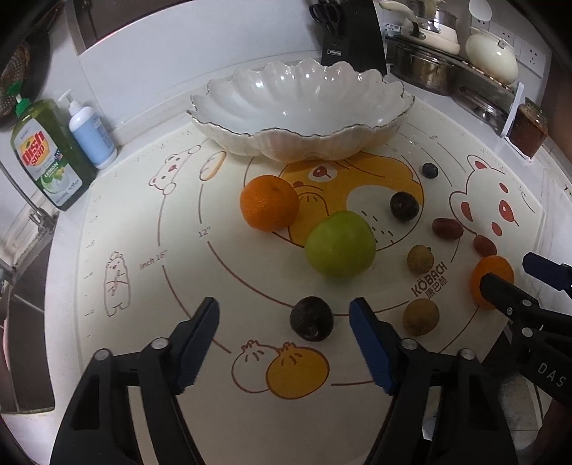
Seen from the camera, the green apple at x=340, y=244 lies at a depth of 5.1 inches.
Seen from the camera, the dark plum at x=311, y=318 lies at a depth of 5.0 inches.
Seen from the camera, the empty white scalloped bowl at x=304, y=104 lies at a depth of 11.7 inches.
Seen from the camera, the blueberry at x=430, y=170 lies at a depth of 7.8 inches.
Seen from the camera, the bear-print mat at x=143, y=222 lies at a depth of 8.3 inches.
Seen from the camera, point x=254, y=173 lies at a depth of 9.0 inches.
